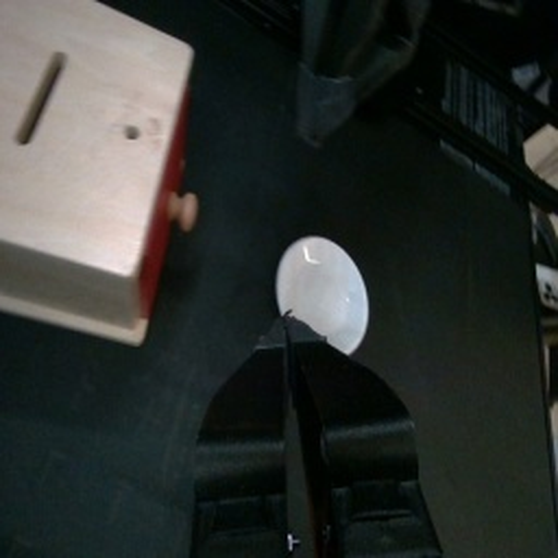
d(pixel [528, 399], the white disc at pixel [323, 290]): 26.9 cm.
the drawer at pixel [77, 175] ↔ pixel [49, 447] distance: 14.5 cm.
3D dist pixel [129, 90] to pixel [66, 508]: 21.7 cm.
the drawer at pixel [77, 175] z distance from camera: 19.9 cm.
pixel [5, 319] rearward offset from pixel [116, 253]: 6.0 cm.
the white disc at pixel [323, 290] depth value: 35.1 cm.
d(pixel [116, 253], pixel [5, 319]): 13.2 cm.
